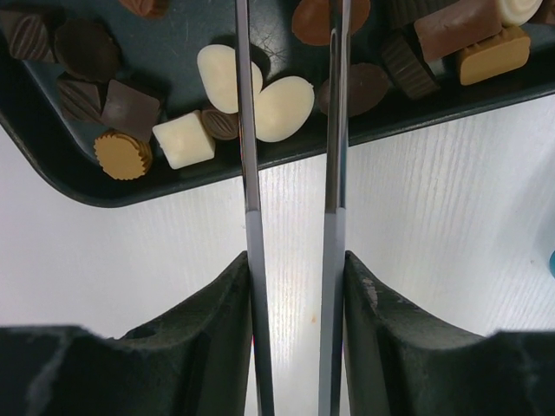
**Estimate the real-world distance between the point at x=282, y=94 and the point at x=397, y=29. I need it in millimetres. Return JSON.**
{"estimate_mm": 63}

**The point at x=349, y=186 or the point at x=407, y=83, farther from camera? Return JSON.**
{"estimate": "point at x=349, y=186"}

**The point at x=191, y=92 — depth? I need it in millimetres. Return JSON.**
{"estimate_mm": 213}

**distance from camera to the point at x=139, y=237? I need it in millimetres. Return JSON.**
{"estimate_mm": 274}

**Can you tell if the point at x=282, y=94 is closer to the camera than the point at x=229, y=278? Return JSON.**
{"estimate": false}

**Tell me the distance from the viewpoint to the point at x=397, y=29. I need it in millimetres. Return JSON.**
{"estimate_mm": 172}

